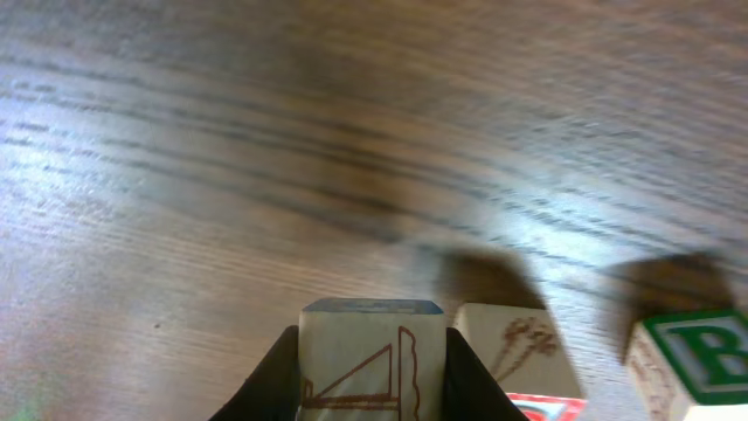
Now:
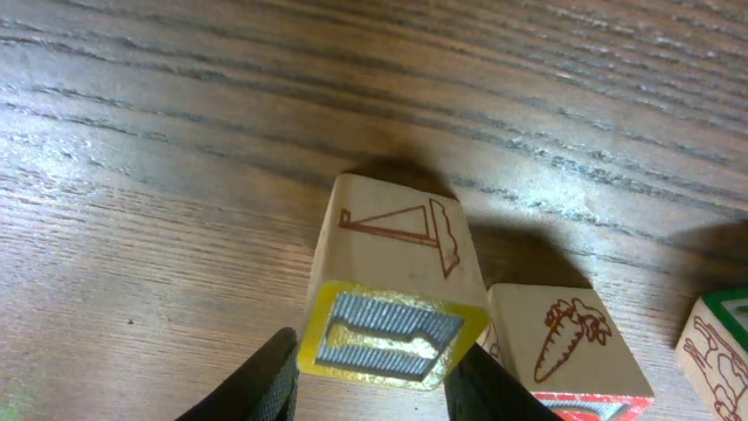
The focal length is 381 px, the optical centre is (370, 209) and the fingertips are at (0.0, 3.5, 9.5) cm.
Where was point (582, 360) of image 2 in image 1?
[531, 368]
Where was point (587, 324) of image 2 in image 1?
[538, 339]
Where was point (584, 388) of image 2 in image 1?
[531, 390]
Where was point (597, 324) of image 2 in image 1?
[547, 339]
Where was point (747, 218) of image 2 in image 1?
[669, 254]
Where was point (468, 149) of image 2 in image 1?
[439, 195]
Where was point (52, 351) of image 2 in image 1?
[87, 350]
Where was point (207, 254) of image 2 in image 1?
[228, 271]
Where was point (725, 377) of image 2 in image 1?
[658, 387]
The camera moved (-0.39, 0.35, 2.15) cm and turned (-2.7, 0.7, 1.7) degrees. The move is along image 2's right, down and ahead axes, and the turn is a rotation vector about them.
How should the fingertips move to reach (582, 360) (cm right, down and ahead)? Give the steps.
Match in image 1: (531, 368)
Lens distortion: small
Without the rotation = (531, 368) rotated by (2.7, -0.7, -1.7) degrees = (527, 342)
Shift in x = 527 - 582 = -55 px
Pixels from centre = 527 - 370 = 157 px
Depth = (focal length · move right - pixels from centre · move ahead) / shift = (381 · (-0.39) - 157 · 2.15) / (-55) = (-148.59 - 337.55) / (-55) = -486.14 / (-55) = 8.8 cm
Right of the camera = (x - centre x) · depth / focal length = (582 - 370) · 8.8 / 381 = 4.9 cm
Down from the camera = (y - centre y) · depth / focal length = (360 - 209) · 8.8 / 381 = 3.5 cm
From the fingertips = (right, down, depth) - fingertips = (4.9, 3.5, 8.8) - (0.0, 3.5, 9.5) = (4.9, 0.0, -0.7) cm
Between the fingers? no
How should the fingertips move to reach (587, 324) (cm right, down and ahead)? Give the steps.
Match in image 1: (538, 339)
Lens distortion: small
Without the rotation = (538, 339) rotated by (2.7, -0.7, -1.7) degrees = (534, 314)
Shift in x = 534 - 587 = -53 px
Pixels from centre = 534 - 370 = 164 px
Depth = (focal length · move right - pixels from centre · move ahead) / shift = (381 · (-0.39) - 164 · 2.15) / (-53) = (-148.59 - 352.6) / (-53) = -501.19 / (-53) = 9.5 cm
Right of the camera = (x - centre x) · depth / focal length = (587 - 370) · 9.5 / 381 = 5.4 cm
Down from the camera = (y - centre y) · depth / focal length = (324 - 209) · 9.5 / 381 = 2.9 cm
From the fingertips = (right, down, depth) - fingertips = (5.4, 2.9, 9.5) - (0.0, 3.5, 9.5) = (5.4, -0.6, 0.0) cm
Between the fingers? no
